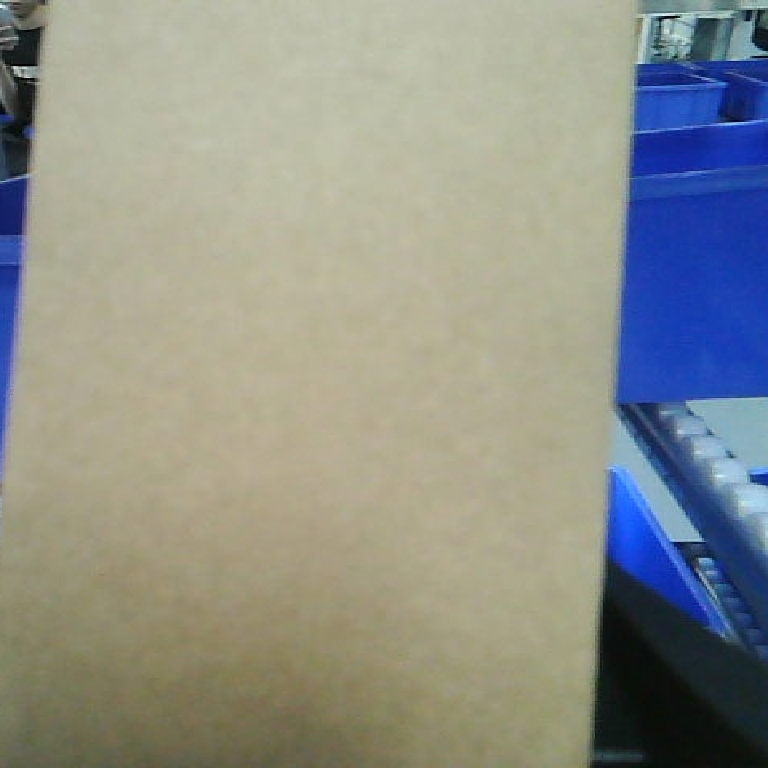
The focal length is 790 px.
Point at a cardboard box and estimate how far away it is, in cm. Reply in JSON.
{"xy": [311, 386], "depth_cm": 7.5}
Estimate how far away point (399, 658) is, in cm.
7.4
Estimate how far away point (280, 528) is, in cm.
7.5
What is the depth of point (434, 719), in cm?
7.3
